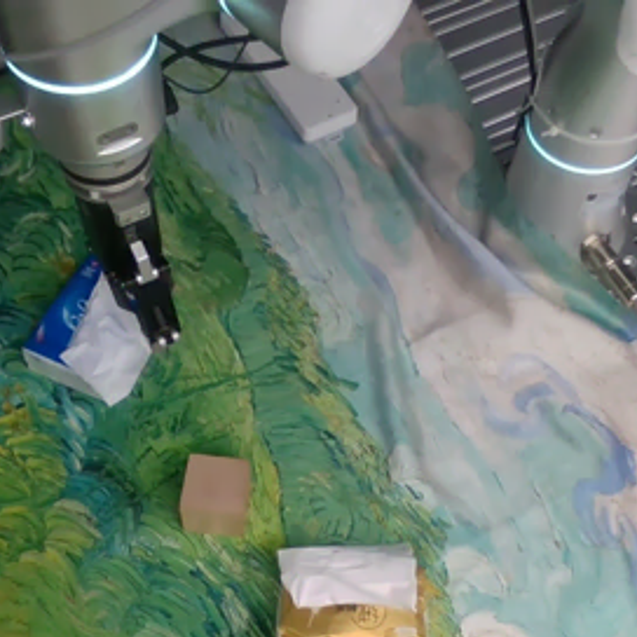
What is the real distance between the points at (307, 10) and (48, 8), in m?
0.150
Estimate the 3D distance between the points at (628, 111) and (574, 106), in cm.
4.9
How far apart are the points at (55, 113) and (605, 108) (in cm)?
54.1
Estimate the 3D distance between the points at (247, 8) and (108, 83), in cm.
10.6
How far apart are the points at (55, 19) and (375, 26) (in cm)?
18.9
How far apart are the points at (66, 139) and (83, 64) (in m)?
0.071
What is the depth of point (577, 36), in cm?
97.4
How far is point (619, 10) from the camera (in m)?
0.901
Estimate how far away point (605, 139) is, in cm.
103.8
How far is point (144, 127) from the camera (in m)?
0.737
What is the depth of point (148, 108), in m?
0.730
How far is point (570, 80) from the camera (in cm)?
100.3
